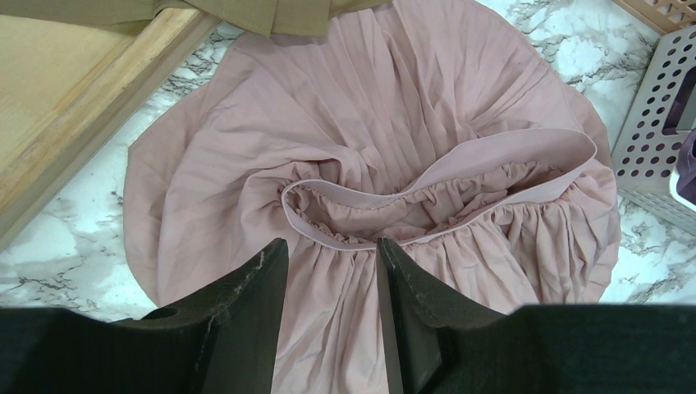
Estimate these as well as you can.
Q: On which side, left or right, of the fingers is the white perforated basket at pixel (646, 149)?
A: right
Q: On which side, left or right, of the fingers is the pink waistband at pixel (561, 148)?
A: right
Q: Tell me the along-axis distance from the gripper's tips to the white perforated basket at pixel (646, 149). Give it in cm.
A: 20.1 centimetres
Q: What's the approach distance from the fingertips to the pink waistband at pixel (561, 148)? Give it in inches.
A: 5.3 inches
